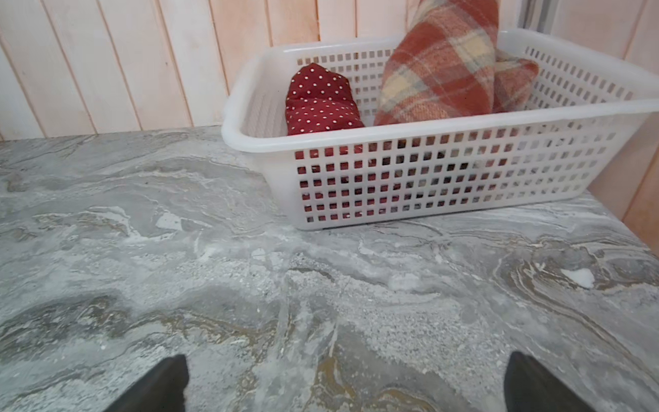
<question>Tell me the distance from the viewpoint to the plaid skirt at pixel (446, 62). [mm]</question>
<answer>About 291 mm.</answer>
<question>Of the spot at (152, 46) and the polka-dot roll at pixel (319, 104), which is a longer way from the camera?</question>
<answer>The spot at (152, 46) is more distant.</answer>
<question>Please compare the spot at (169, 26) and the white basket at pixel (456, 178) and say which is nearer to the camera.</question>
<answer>It looks like the white basket at pixel (456, 178) is nearer.</answer>
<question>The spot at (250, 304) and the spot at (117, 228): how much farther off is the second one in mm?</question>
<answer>The spot at (117, 228) sits 92 mm further back.</answer>
